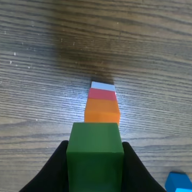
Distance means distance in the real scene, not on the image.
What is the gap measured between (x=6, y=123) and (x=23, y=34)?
111 mm

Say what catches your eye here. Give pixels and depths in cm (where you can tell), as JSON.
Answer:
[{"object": "orange cube", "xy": [101, 111]}, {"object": "green cube", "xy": [95, 139], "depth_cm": 8.4}, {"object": "pale cube", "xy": [103, 85], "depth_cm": 19.0}]

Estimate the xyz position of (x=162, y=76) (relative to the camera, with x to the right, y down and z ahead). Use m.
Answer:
(0.073, -0.021, 0.193)

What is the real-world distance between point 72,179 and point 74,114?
13.1 centimetres

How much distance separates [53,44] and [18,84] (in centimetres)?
6.1

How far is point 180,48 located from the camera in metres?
0.183

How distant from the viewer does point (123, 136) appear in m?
0.219

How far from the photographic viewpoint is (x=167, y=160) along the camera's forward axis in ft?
0.752

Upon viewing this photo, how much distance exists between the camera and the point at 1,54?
18.9cm

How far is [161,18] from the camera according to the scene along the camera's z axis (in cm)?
17.5

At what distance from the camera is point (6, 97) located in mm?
205

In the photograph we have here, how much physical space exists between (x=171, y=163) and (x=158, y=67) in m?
0.132

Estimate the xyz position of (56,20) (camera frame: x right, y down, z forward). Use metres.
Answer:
(-0.040, -0.076, 0.177)

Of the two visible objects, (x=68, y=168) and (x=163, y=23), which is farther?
(x=163, y=23)

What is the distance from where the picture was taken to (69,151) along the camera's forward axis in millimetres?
77

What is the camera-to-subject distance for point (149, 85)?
19.7 cm

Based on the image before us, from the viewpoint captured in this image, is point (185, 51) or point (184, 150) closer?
point (185, 51)

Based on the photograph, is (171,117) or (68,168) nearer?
(68,168)
